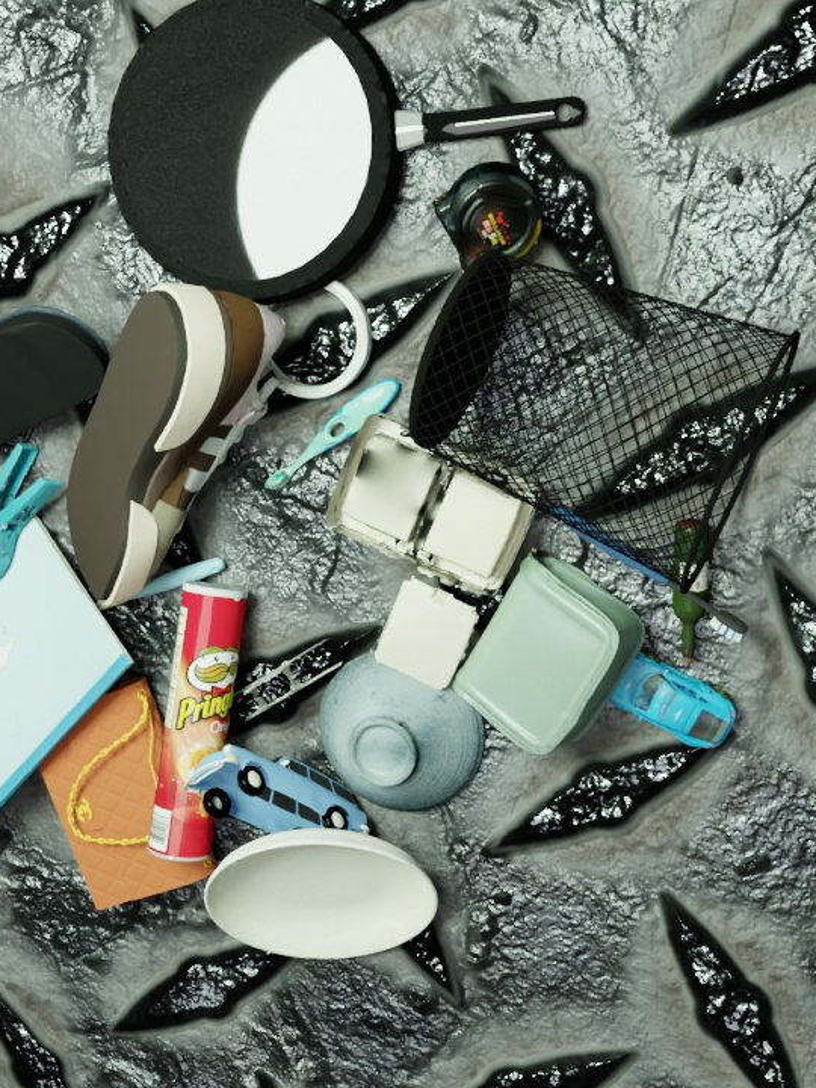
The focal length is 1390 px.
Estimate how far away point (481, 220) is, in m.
0.952
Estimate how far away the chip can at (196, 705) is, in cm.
109.6
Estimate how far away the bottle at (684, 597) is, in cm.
101.0
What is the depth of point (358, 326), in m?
1.042
